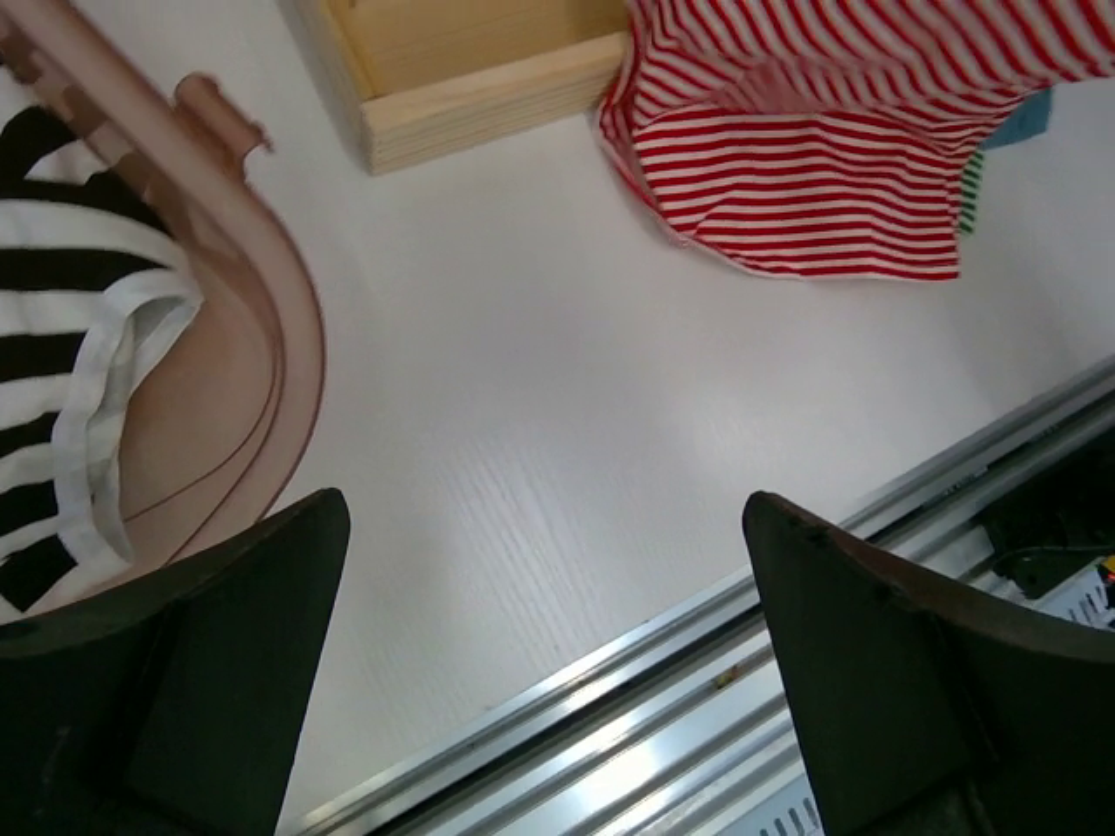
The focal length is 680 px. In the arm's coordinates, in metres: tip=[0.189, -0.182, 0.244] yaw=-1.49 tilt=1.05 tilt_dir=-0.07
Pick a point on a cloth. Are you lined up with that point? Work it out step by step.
Cloth: at (795, 134)
Where the gripper would land if it went straight down: (442, 526)
Gap right in the picture: about 0.210 m
Gap up in the picture: about 0.250 m
Picture right, in the arm's axes = (cos(yaw), sin(yaw)) = (cos(-1.49), sin(-1.49)) = (0.081, -0.997)
Picture up, in the arm's axes = (-sin(yaw), cos(yaw)) = (0.997, 0.081)
Move = gap right * picture right + gap up * picture up = 0.210 * (0.081, -0.997) + 0.250 * (0.997, 0.081) = (0.266, -0.189) m
New position = tip + move = (0.189, -0.182) + (0.266, -0.189) = (0.455, -0.371) m
Distance to move = sqrt(0.266^2 + (-0.189)^2) = 0.326 m
Lined up (within 0.02 m)? 0.326 >= 0.02, so no
